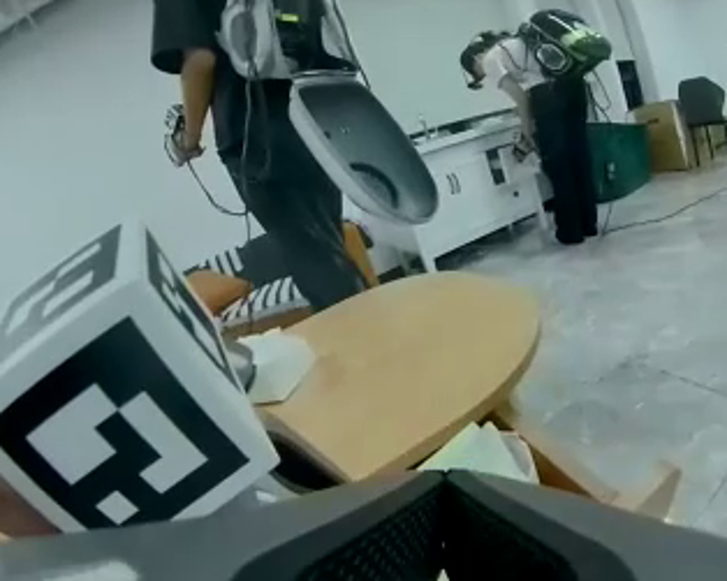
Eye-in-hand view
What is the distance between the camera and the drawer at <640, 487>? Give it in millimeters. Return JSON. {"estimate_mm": 151}
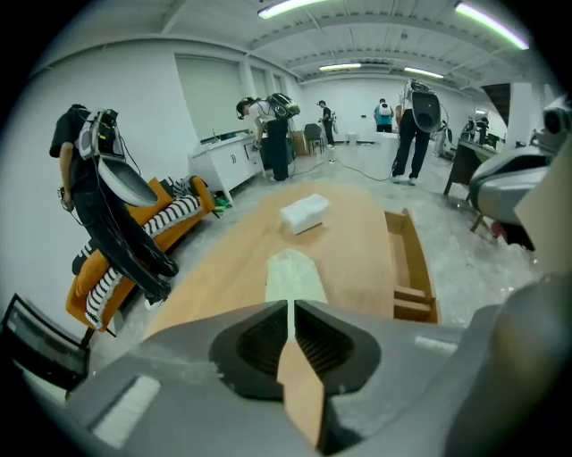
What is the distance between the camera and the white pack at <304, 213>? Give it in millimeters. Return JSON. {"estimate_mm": 352}
